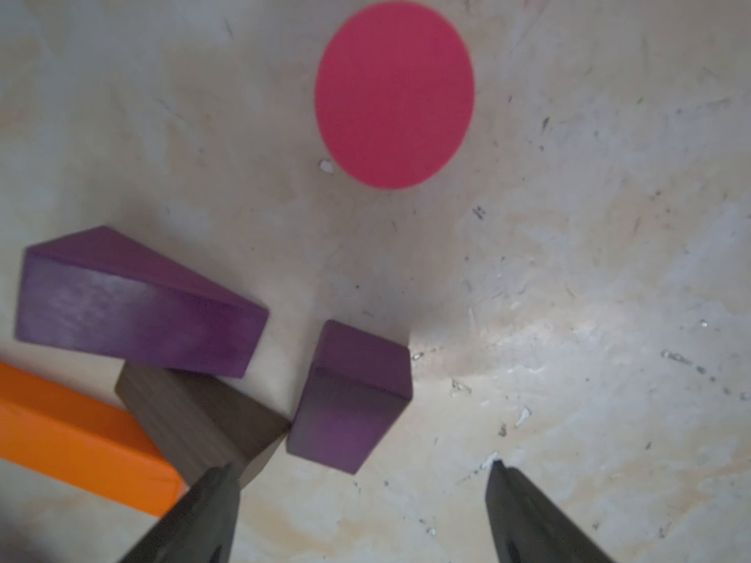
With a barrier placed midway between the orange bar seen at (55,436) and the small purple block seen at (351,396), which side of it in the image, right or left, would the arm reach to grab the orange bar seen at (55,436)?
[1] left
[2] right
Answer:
[1] left
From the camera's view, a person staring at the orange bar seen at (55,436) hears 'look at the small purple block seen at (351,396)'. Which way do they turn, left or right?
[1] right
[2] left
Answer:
[1] right
